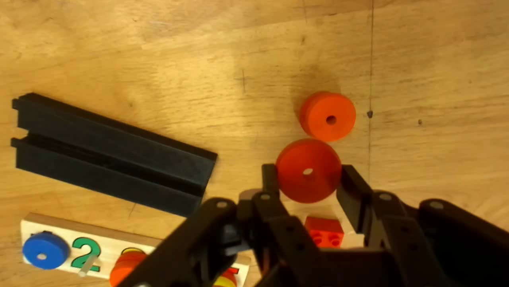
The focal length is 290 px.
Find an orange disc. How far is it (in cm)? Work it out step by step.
Pixel: (327, 109)
Edges: (300, 112), (355, 121)
Size in the image = √((355 − 300)² + (121 − 112)²) = 56 px
Actual size ≈ 4.0 cm
Distance = focal length × actual size / size in the image = 290 × 4.0 / 56 = 20.7 cm
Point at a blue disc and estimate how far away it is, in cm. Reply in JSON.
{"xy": [45, 247], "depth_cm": 26.0}
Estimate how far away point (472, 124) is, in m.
0.236
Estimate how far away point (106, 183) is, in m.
0.243
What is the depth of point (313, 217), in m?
0.275
